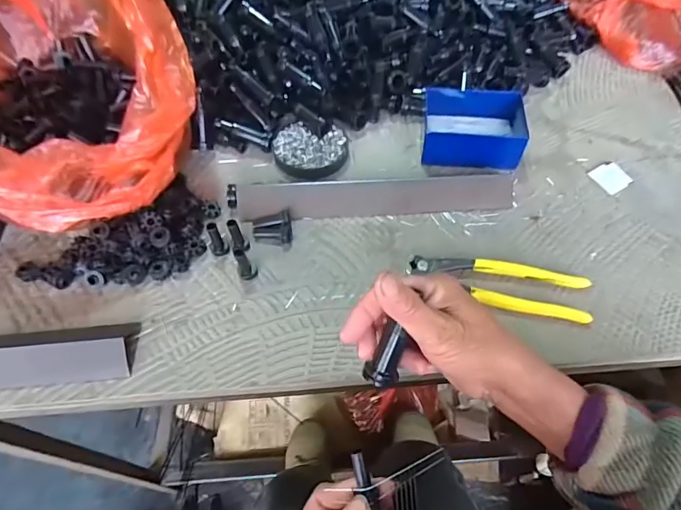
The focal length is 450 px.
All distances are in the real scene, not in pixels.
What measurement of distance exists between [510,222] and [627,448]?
256mm

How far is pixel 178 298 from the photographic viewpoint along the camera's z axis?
0.423m

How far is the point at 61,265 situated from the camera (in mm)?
427

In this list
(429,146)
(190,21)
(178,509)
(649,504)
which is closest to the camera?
(649,504)

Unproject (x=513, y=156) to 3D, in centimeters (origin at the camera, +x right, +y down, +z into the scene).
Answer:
(18.9, -10.7, 48.5)

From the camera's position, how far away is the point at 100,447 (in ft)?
3.711

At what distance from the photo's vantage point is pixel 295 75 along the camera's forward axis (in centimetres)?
52.7

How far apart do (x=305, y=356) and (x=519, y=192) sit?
0.289 meters

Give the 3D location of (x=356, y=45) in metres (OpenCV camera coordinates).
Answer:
(0.020, -0.243, 0.530)

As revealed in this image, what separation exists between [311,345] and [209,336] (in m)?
0.092

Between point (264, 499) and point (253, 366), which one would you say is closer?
point (253, 366)

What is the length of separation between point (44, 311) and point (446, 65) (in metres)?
0.527

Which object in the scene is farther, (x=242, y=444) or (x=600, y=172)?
(x=242, y=444)

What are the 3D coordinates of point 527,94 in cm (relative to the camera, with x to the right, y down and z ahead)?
(24.9, -21.1, 59.1)

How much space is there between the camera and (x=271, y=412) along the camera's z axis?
1027mm

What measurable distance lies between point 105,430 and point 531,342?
1.153 metres

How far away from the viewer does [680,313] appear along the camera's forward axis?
39.2 cm

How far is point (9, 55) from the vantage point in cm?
55.6

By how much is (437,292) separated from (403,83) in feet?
1.145

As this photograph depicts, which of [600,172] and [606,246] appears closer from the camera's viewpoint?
[606,246]

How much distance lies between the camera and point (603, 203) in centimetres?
47.0

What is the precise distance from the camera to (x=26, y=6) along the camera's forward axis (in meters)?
0.512

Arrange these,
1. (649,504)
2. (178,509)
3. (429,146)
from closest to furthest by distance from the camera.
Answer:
1. (649,504)
2. (429,146)
3. (178,509)
